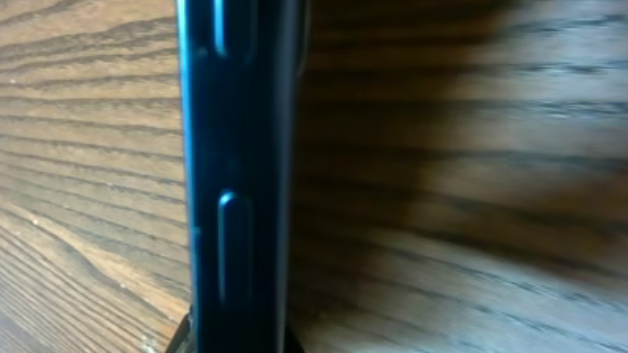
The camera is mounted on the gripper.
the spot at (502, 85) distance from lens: 3.6 inches
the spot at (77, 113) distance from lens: 6.3 inches
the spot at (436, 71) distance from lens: 3.8 inches
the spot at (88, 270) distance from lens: 7.3 inches
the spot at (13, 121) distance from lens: 7.2 inches
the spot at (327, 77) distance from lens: 4.2 inches
